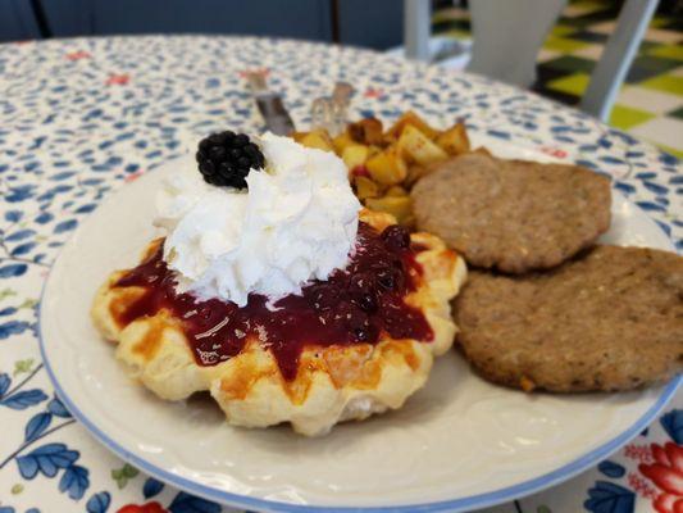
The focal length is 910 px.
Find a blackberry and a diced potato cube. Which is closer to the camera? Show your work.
Blackberry: at (228, 159), depth ≈ 32.8 cm
Diced potato cube: at (419, 148), depth ≈ 40.7 cm
Depths: 32.8 < 40.7
Answer: blackberry
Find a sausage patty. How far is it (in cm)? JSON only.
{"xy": [513, 209], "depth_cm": 36.8}
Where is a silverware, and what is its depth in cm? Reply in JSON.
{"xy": [269, 105], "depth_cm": 49.9}
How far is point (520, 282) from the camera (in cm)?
34.1
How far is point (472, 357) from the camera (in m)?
0.319
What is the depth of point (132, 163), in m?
0.474
